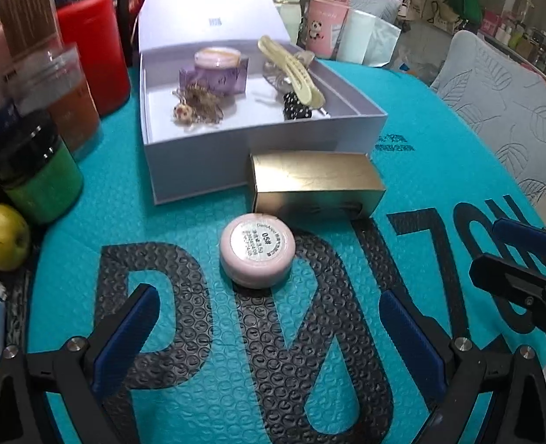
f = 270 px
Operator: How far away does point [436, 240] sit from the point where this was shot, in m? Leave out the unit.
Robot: 0.219
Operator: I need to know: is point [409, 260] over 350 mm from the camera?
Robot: No
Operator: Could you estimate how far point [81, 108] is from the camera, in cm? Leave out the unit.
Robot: 19.3
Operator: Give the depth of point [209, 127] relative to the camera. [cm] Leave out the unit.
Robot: 26.6
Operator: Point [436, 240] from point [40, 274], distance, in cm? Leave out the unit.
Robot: 34.0
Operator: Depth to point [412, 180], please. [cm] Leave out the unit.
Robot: 26.7
